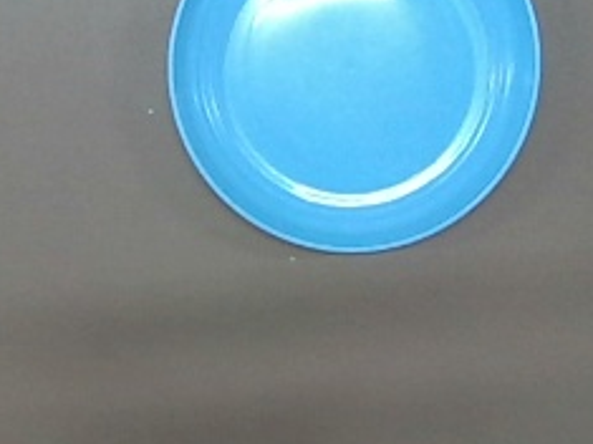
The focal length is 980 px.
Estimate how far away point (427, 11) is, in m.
0.531
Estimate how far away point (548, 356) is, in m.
0.565
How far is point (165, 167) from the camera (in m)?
0.554
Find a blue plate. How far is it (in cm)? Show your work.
Pixel: (354, 54)
Endpoints: (170, 65), (538, 65)
Size in pixels = 538 − 170 = 368 px
Real size ≈ 19.6 cm
Depth = focal length × real size / size in pixels = 980 × 19.6 / 368 = 52.2 cm
